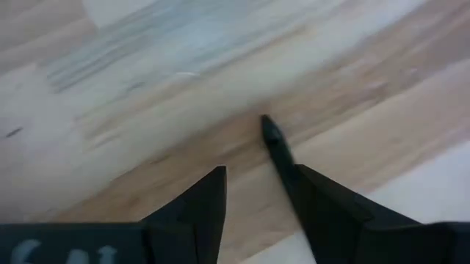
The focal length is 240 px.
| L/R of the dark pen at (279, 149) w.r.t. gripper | Right |
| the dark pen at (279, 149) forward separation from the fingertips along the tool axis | 1 cm |
